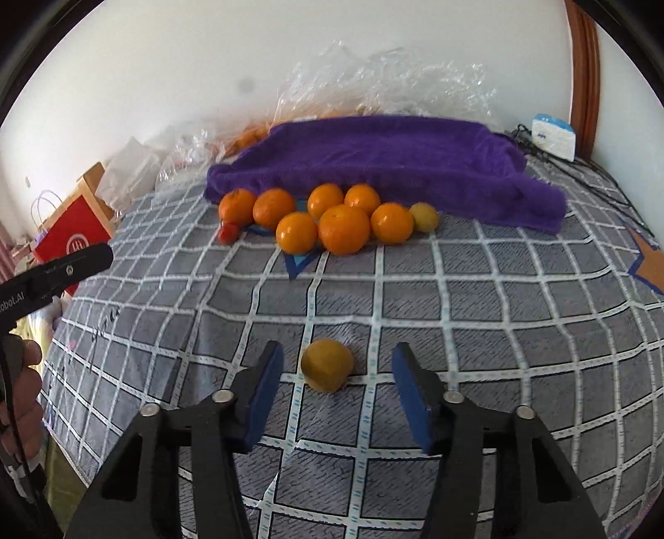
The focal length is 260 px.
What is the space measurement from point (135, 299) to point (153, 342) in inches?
3.18

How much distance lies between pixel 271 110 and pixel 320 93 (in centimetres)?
10.6

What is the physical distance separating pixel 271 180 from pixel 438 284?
19.3cm

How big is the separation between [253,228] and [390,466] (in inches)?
8.89

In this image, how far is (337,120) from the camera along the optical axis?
357 mm

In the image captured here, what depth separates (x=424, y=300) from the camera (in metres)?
0.154

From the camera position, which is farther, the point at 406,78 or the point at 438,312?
the point at 406,78

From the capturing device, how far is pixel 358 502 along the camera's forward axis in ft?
0.285

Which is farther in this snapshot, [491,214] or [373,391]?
[491,214]

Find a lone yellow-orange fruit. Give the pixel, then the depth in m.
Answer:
[327, 365], 0.121 m

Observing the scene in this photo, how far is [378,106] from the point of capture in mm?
360

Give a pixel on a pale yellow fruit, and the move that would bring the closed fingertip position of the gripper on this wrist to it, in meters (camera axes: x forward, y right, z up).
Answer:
(424, 217), offset (0.058, 0.068, 0.088)

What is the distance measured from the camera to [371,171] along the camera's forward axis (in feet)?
0.694

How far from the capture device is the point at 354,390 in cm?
12.3

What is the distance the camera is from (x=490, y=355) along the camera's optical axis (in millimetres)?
120

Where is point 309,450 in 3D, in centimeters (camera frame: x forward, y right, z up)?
(10.7, -1.3, -8.3)

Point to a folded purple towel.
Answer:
(386,162)

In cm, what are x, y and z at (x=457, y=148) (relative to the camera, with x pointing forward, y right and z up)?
(29.3, 16.8, 18.7)

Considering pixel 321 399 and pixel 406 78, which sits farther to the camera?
pixel 406 78

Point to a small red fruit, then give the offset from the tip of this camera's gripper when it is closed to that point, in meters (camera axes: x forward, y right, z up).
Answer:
(228, 233), offset (0.095, -0.103, 0.083)

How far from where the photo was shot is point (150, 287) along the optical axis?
0.210 m
